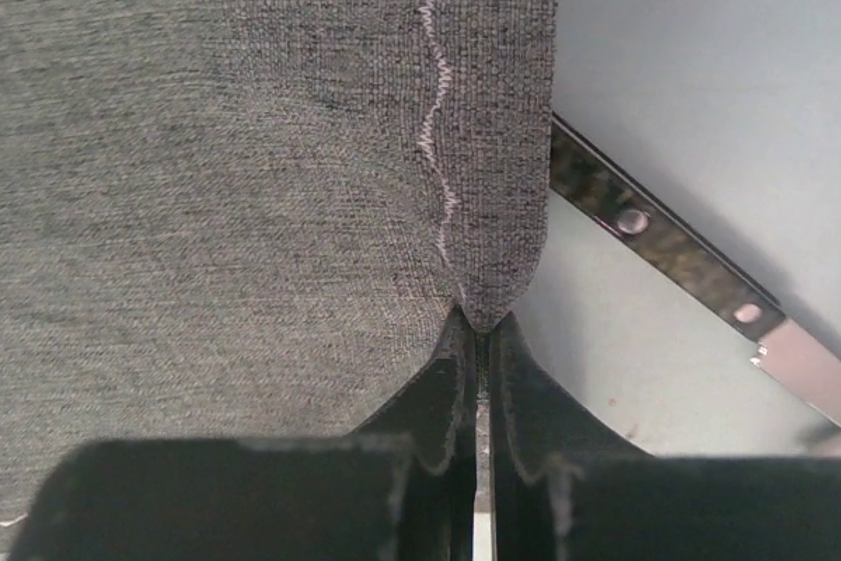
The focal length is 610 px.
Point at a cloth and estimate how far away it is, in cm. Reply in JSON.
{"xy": [223, 101], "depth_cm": 12.7}
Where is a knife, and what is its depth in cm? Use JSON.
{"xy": [590, 180], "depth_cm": 14.2}
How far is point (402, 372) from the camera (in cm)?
16.7
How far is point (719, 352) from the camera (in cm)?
18.5
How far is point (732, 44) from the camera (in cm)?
12.7
